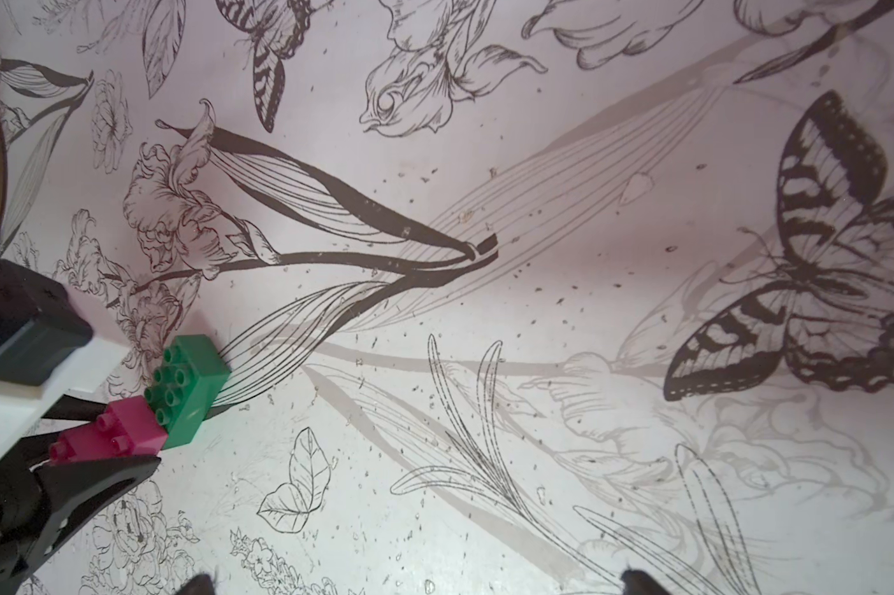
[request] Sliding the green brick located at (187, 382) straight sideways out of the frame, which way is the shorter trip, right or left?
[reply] left
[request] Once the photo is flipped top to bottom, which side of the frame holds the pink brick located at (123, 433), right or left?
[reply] left
